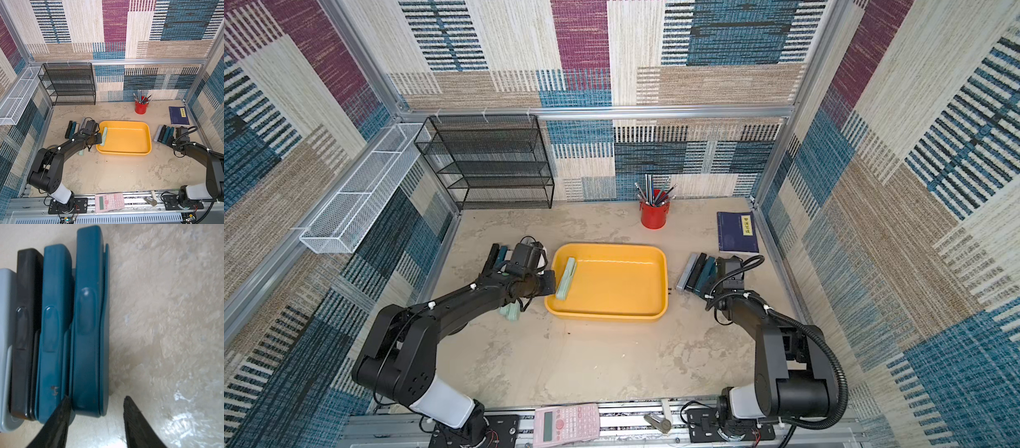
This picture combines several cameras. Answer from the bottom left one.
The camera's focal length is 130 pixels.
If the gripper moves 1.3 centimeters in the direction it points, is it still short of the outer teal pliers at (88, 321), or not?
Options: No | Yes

Yes

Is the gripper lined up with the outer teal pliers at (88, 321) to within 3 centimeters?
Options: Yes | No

No

